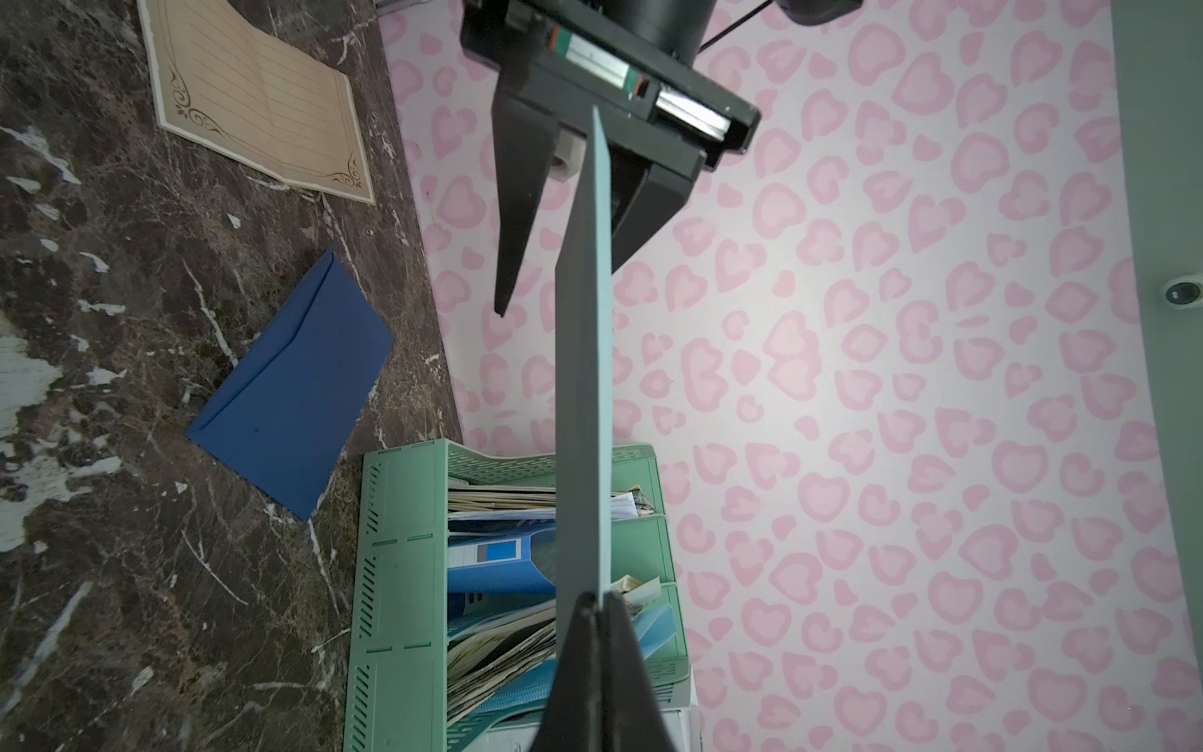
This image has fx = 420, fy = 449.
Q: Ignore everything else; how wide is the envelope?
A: 10.7 centimetres
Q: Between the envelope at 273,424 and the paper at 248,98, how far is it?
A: 25.9 centimetres
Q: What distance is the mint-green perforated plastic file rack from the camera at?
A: 36.2 centimetres
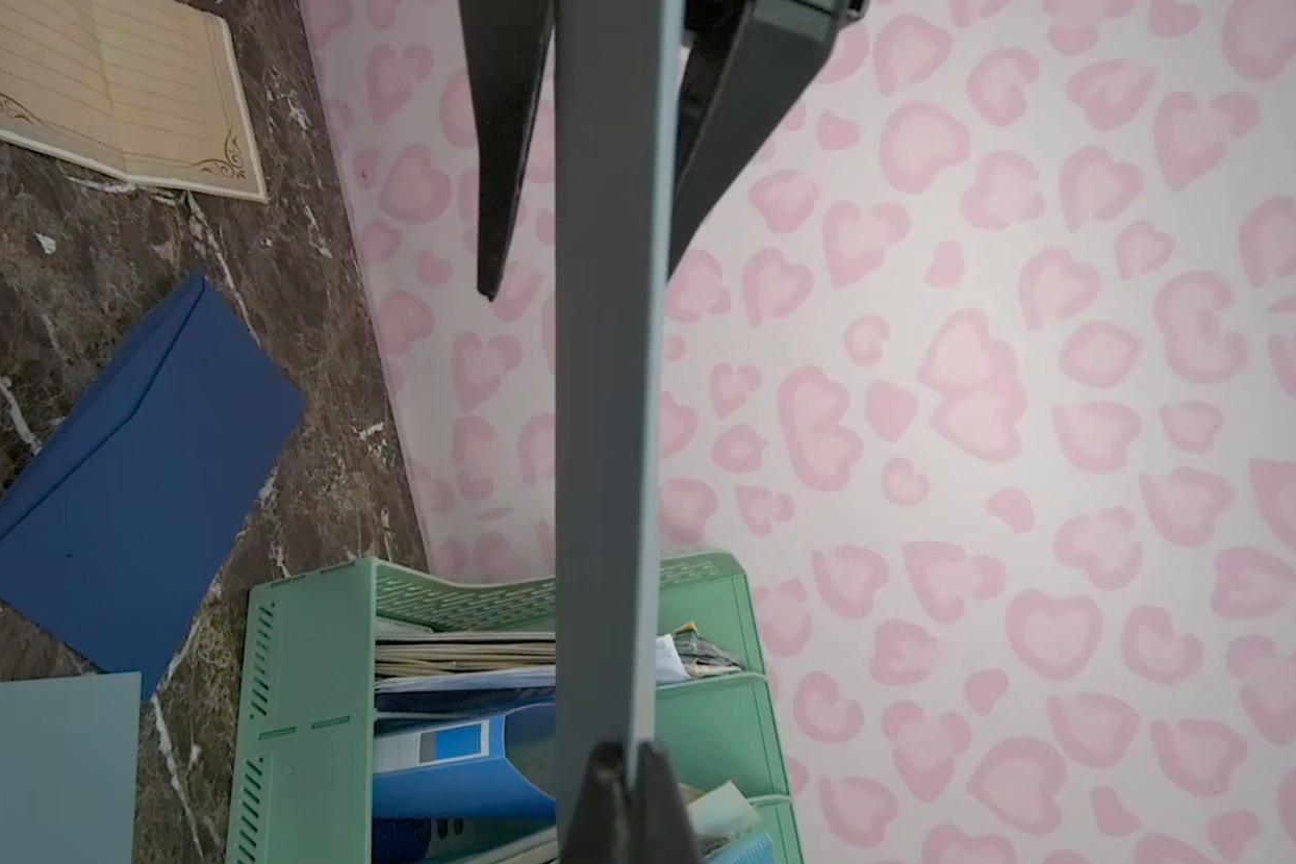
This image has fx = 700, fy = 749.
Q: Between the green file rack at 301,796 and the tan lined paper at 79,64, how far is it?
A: 41.0 centimetres
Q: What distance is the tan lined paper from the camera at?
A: 40.9 centimetres
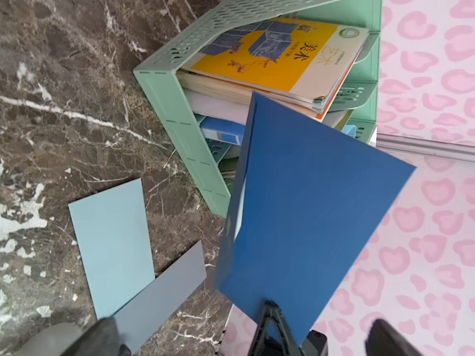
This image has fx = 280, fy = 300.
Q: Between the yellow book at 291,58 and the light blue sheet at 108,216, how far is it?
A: 34.9 centimetres
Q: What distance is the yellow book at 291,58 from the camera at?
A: 39.8 centimetres
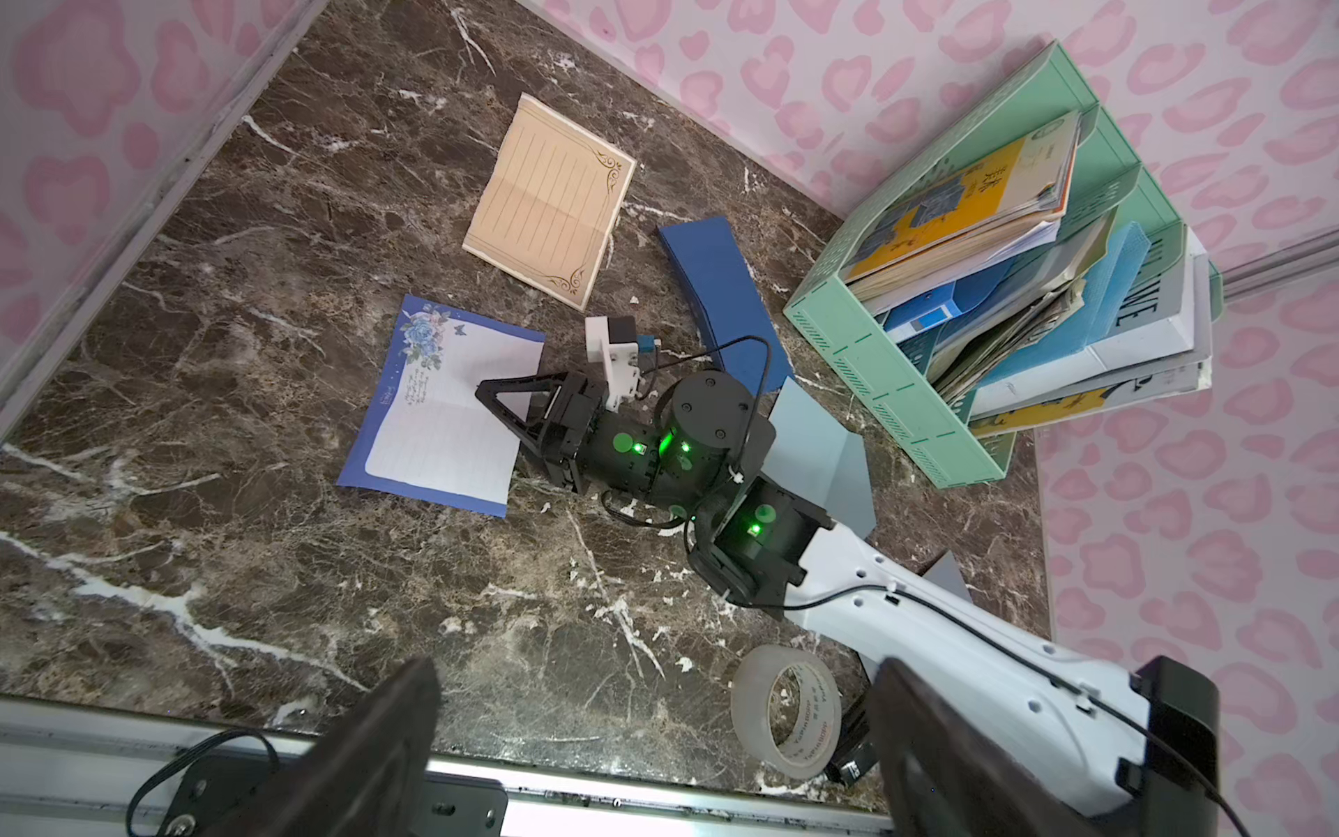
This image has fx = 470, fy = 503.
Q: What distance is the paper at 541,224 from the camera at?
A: 48.8 centimetres
